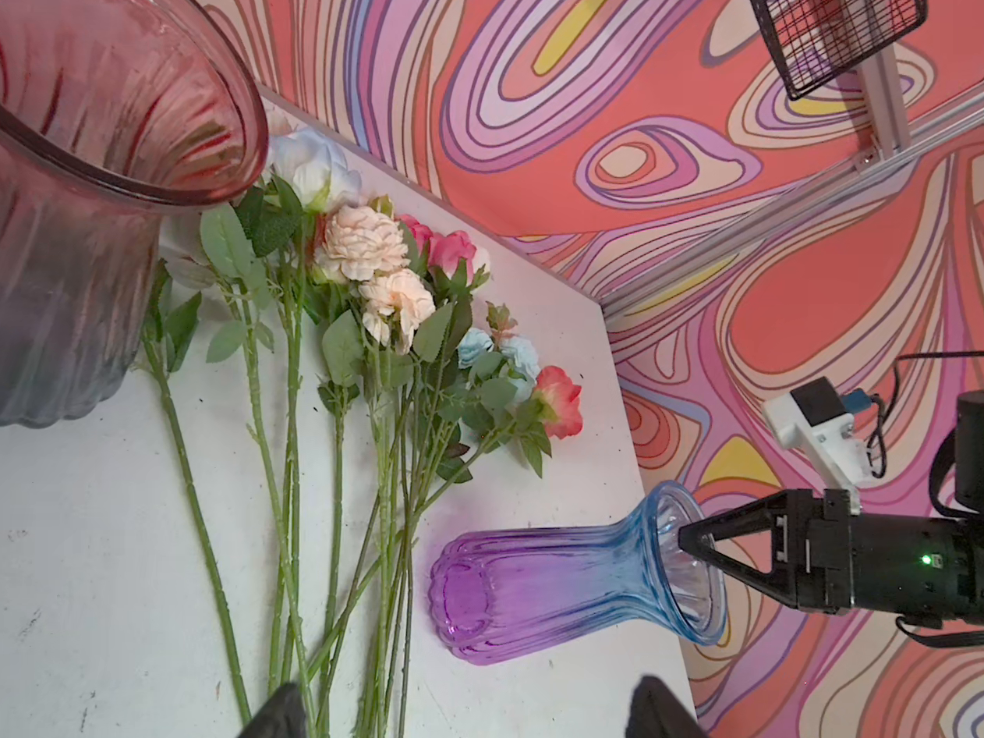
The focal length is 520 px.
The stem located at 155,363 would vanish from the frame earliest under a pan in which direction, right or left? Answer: right
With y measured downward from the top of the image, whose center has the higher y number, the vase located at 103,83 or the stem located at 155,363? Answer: the stem
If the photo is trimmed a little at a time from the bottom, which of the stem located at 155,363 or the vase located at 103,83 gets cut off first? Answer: the stem
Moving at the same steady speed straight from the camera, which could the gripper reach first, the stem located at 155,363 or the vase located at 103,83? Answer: the vase
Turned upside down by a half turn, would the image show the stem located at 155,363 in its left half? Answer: no
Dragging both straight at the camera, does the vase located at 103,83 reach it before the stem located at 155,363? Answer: yes
